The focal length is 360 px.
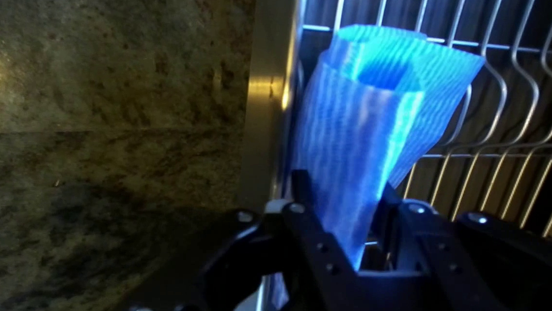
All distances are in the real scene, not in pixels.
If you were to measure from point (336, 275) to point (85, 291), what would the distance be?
1.003ft

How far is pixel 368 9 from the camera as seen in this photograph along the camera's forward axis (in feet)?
0.763

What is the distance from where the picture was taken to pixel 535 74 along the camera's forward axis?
282 millimetres

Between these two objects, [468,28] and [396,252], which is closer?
[396,252]

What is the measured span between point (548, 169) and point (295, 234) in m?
0.344

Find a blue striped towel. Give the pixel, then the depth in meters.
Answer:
(345, 132), 0.137 meters

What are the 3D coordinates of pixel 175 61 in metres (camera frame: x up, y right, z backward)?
(0.068, -0.073, -0.256)

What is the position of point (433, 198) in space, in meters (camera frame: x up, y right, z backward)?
(-0.038, 0.138, -0.315)

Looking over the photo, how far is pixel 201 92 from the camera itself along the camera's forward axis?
0.887ft

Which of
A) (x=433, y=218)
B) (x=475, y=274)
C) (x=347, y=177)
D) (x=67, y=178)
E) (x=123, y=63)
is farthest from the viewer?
(x=67, y=178)

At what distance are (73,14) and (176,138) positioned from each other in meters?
0.106

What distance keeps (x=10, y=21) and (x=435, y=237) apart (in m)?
0.264

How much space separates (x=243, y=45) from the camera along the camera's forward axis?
0.267m

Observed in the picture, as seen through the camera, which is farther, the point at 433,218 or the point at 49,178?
the point at 49,178

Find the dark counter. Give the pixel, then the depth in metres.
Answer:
(103, 103), 0.254 metres

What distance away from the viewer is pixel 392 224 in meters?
0.134

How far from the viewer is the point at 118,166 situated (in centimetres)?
27.6

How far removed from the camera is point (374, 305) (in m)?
0.075

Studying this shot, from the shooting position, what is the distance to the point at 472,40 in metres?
0.263
